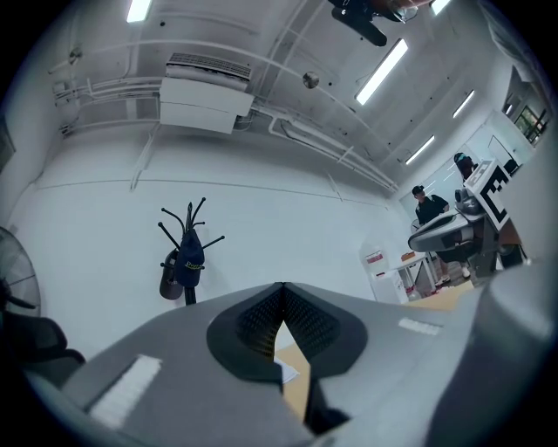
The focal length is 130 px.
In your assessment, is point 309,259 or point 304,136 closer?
point 309,259

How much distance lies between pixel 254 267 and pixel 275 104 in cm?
212.3

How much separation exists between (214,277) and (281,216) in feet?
2.481

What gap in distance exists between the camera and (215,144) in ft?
4.517

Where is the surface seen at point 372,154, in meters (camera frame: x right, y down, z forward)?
(2.694, -1.983, 3.116)

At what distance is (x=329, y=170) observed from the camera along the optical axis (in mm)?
2382

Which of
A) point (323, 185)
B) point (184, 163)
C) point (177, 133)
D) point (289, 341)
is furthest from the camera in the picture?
point (323, 185)

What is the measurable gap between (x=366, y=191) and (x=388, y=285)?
2468 mm

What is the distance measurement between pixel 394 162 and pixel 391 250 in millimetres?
3300

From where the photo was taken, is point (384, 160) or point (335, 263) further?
point (384, 160)

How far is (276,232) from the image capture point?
110.4cm

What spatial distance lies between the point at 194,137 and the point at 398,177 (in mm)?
5441

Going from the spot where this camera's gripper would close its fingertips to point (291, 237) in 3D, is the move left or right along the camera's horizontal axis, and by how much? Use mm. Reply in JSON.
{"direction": "right", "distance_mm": 94}

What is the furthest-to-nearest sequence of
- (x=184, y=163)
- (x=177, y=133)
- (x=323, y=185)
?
(x=323, y=185) > (x=177, y=133) > (x=184, y=163)

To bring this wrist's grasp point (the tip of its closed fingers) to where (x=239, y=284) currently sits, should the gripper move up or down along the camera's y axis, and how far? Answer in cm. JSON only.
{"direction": "down", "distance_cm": 34.0}

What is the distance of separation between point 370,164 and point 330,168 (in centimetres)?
83.5

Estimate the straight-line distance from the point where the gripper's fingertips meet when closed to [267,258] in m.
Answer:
0.868

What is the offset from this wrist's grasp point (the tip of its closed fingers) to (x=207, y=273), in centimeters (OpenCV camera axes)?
(-44.8, 26.1, 60.7)

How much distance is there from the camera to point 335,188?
2070 millimetres

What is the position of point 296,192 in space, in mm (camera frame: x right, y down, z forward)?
(199, -352, 1525)

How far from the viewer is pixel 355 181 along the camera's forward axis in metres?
2.853

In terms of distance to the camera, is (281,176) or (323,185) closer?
(281,176)

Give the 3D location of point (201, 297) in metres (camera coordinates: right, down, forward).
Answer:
(-0.449, 0.432, 0.634)

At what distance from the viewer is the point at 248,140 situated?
1.739m

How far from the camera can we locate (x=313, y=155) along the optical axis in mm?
2447

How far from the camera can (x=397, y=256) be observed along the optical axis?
2.003 m

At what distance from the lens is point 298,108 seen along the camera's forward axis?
179.1 centimetres
